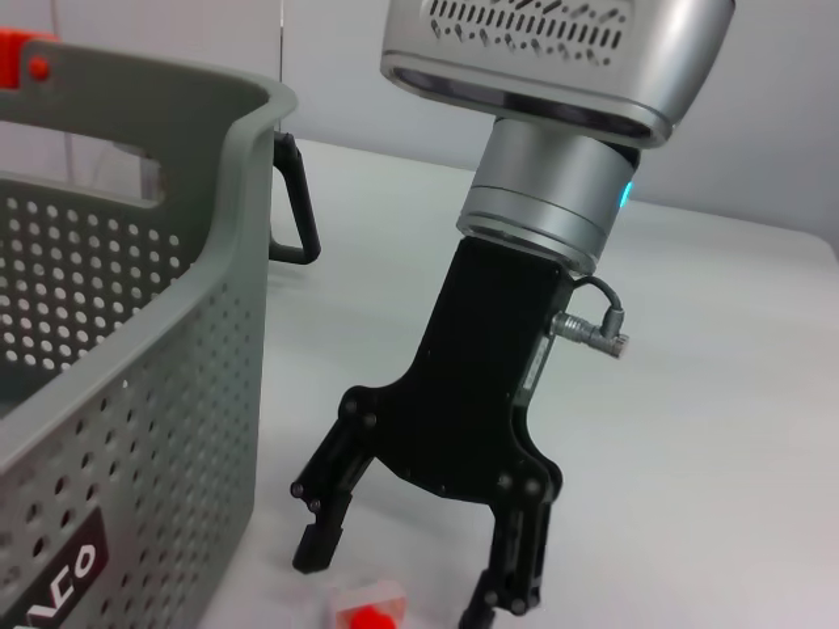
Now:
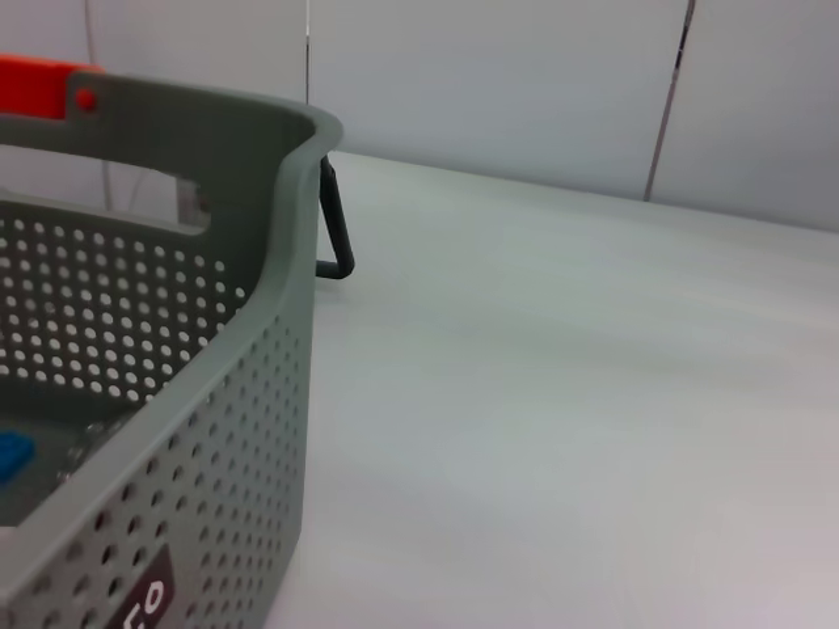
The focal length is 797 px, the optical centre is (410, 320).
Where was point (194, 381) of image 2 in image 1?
[127, 342]
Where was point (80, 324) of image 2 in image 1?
[32, 299]
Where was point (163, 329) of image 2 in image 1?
[116, 305]
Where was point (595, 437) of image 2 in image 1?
[555, 423]
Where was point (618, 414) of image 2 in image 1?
[578, 401]
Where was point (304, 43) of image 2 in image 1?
[278, 35]
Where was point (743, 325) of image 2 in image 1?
[706, 318]
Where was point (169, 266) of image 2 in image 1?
[123, 240]
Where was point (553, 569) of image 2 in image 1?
hidden
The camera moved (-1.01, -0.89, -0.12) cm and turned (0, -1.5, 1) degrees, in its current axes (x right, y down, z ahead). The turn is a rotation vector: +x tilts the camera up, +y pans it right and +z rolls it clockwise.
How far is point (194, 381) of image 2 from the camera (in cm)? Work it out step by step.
Match in image 1: (127, 342)
Lens distortion: small
With the camera's turn undone = (127, 342) rotated by (0, 1.5, -1) degrees = (151, 347)
Disparity in x = 151 - 194 = -43 px
Pixels from centre = 151 - 410 = -259 px
Depth = (focal length × move right - pixels from centre × move ahead) / disparity = (797 × (-1.01) - (-259) × (-0.12)) / (-43) = (-804.97 - 31.08) / (-43) = -836.05 / (-43) = 19.4 cm
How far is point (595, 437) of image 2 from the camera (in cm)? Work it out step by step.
Match in image 1: (555, 423)
Lens distortion: small
With the camera's turn undone = (555, 423) rotated by (0, 1.5, -1) degrees = (578, 421)
Disparity in x = 578 - 595 = -17 px
Pixels from centre = 578 - 410 = 168 px
Depth = (focal length × move right - pixels from centre × move ahead) / disparity = (797 × (-1.01) - 168 × (-0.12)) / (-17) = (-804.97 - (-20.16)) / (-17) = -784.81 / (-17) = 46.2 cm
